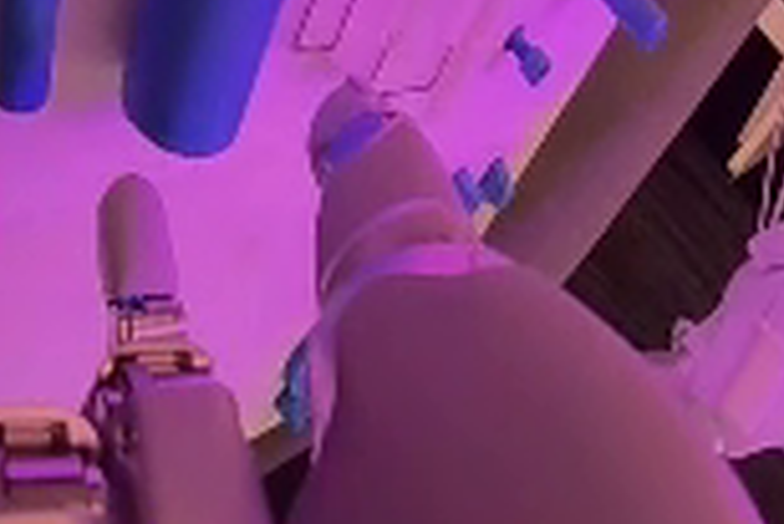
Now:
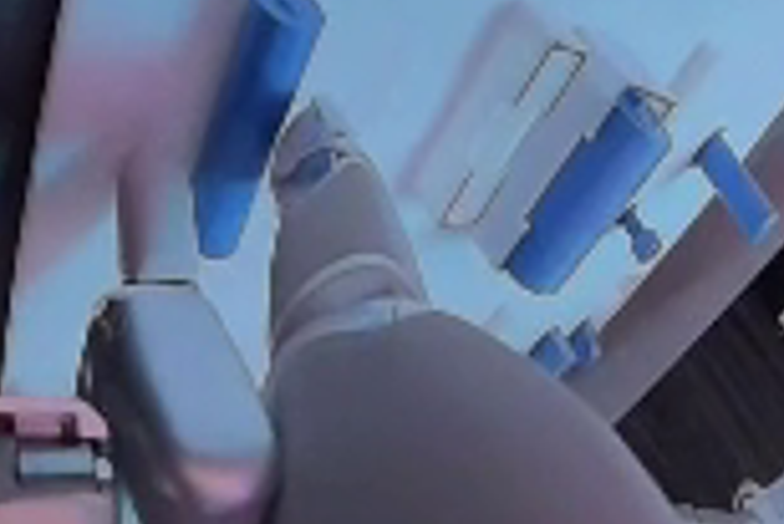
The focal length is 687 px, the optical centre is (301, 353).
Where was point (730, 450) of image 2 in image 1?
[688, 299]
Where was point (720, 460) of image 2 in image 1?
[677, 308]
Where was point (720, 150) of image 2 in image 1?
out of view
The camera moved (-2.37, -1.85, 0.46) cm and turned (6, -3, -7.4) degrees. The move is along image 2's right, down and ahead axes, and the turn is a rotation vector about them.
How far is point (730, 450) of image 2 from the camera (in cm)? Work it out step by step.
Same point in image 1: (688, 299)
Lens distortion: too large to triangulate
Estimated depth ≈ 174.0 cm
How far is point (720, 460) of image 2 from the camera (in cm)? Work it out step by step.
Same point in image 1: (677, 308)
Lens distortion: too large to triangulate
Estimated depth ≈ 170.5 cm
